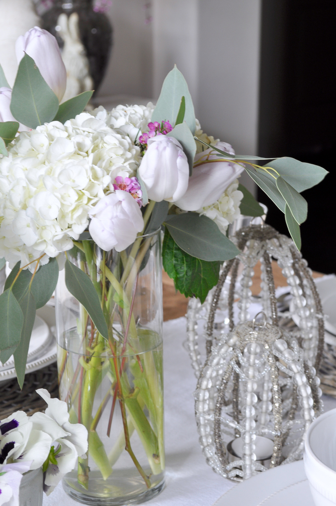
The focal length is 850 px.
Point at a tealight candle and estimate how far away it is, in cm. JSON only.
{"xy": [258, 450], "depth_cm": 69.6}
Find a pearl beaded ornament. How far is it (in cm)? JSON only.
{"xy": [255, 398], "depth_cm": 65.5}
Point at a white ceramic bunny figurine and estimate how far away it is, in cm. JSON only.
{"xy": [73, 56], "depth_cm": 197.4}
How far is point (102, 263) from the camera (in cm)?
62.9
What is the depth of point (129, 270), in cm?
63.6
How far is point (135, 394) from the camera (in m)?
0.65
